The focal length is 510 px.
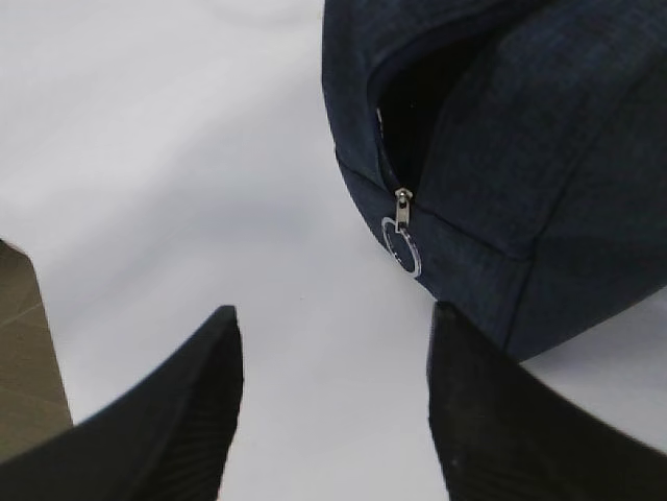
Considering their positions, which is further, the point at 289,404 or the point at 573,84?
the point at 289,404

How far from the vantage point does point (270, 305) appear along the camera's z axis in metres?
0.297

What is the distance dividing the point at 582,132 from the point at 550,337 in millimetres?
115

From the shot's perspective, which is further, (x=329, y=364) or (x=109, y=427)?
(x=329, y=364)

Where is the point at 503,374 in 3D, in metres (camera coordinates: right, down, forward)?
(0.029, 0.024, 0.087)

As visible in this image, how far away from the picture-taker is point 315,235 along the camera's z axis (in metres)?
0.319

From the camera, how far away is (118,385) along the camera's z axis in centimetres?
28.4

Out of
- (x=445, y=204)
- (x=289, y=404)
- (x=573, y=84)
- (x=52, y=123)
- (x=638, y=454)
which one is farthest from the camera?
(x=52, y=123)

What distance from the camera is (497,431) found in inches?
3.03

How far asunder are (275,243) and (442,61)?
187 mm

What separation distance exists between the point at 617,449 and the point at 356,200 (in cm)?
19.0

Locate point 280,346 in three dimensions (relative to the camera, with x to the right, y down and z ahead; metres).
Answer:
(-0.030, 0.064, 0.283)

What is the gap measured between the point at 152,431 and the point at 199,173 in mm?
306

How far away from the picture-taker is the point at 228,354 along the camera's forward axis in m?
0.107

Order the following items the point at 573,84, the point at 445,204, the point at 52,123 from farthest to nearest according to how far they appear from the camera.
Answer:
1. the point at 52,123
2. the point at 445,204
3. the point at 573,84

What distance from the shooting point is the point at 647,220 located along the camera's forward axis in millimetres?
167

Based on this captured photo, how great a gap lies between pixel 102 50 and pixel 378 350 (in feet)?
1.214

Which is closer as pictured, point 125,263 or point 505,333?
point 505,333

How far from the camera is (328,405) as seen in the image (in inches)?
10.35

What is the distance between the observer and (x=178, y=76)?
42.4 centimetres

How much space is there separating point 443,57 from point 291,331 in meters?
0.180

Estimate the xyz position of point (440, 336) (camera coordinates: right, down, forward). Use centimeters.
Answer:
(2.2, 2.2, 10.7)

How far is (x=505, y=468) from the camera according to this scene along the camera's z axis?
73 mm
